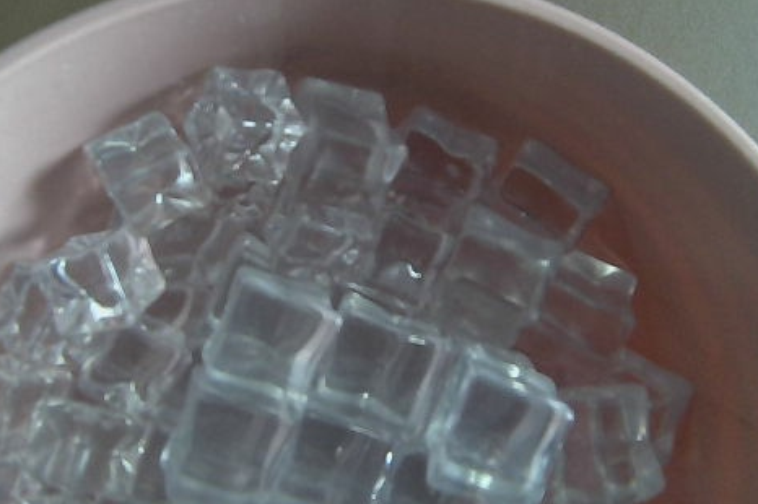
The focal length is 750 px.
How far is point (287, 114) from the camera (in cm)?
16.4
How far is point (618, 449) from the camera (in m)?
0.170
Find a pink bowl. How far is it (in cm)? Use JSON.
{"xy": [747, 308], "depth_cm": 15.4}
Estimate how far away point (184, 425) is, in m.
0.164
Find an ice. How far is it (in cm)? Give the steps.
Position in the image: (143, 163)
Opposite edges: (125, 126), (171, 218)
Apparent size = sqrt((171 - 125)^2 + (218 - 126)^2) = 103 px
Real size: about 2.2 cm
Distance from the camera = focal length * real size / apparent size = 750 * 2.2 / 103 = 16.0 cm
